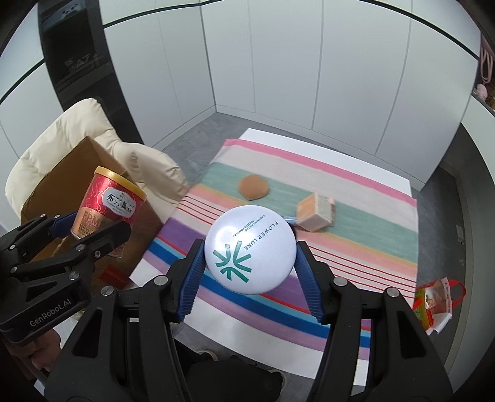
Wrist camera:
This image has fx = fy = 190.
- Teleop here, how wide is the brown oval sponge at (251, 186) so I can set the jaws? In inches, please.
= 2.6
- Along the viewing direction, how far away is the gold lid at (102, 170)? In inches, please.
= 4.7
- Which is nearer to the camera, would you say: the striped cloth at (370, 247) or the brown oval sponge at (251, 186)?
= striped cloth
